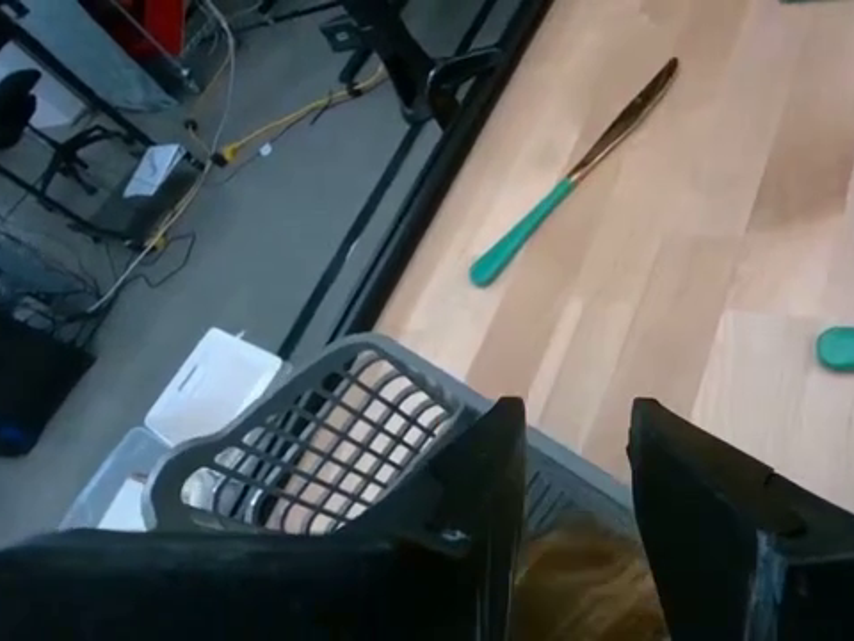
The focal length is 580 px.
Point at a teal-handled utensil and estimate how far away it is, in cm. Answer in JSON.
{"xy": [486, 269], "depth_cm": 41.1}
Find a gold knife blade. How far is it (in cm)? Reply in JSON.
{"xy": [639, 107], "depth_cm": 42.9}
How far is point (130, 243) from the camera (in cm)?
292.1
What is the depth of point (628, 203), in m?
0.387
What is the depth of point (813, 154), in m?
0.342
